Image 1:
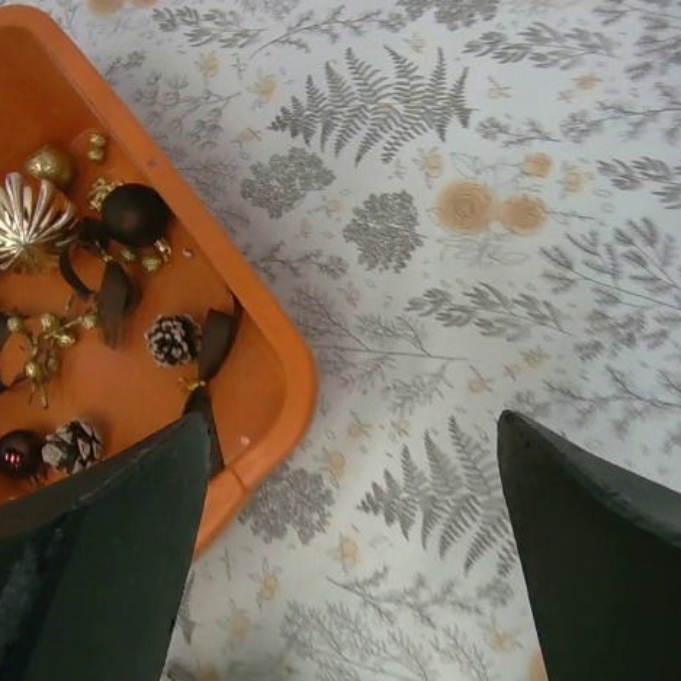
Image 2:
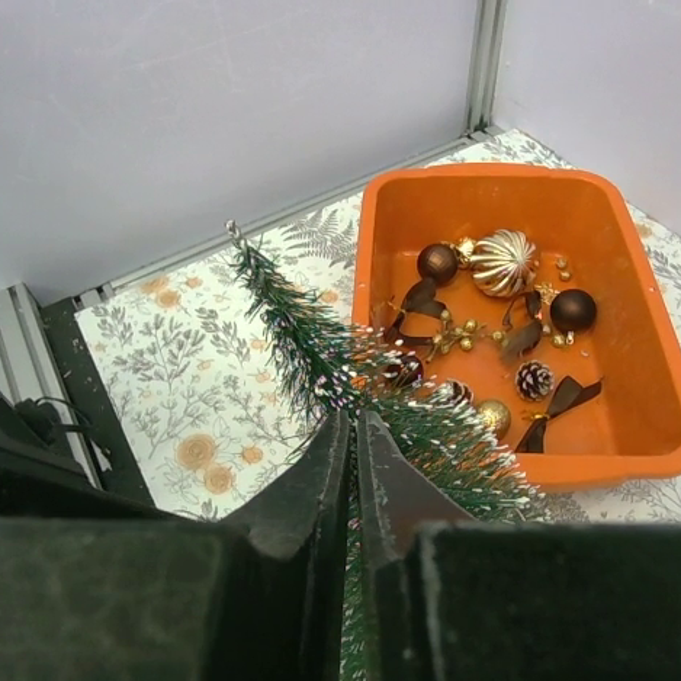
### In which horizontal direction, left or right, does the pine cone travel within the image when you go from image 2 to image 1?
left

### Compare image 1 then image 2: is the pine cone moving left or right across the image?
right

